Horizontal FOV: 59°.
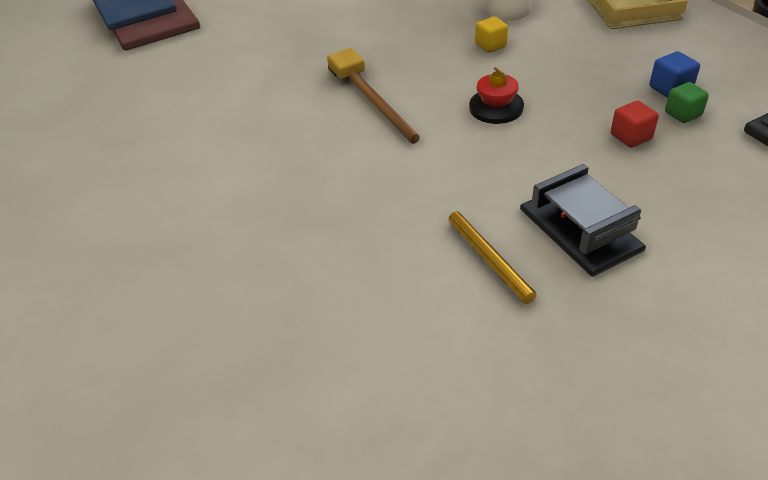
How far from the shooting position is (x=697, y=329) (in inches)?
34.60

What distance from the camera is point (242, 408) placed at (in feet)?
2.76

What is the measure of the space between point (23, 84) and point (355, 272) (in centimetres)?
92.2

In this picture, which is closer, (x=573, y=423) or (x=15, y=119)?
(x=573, y=423)

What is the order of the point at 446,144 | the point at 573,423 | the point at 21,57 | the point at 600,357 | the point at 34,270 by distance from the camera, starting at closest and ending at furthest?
the point at 573,423, the point at 600,357, the point at 34,270, the point at 446,144, the point at 21,57

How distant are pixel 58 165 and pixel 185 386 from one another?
22.83 inches

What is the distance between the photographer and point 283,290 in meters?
0.97

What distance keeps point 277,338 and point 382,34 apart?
2.693 feet

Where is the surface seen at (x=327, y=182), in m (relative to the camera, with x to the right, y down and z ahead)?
(-0.095, -0.096, 1.136)

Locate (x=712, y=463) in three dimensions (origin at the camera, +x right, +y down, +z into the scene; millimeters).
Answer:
(365, 248, 752)

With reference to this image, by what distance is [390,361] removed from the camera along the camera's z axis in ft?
2.87

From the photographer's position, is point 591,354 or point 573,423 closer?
point 573,423

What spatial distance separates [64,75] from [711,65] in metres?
1.32

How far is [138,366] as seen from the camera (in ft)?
2.94

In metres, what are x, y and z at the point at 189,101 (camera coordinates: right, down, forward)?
(-0.385, -0.274, 1.339)

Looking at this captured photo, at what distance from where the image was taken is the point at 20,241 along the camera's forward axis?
108.4 cm

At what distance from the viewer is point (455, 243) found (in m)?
1.02

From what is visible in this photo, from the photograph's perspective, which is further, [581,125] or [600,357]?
[581,125]

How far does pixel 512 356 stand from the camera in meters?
0.87

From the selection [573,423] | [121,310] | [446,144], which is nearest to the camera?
[573,423]

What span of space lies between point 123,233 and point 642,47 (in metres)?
1.05

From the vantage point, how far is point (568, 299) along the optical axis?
3.043 ft

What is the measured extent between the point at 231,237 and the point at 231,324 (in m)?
0.17
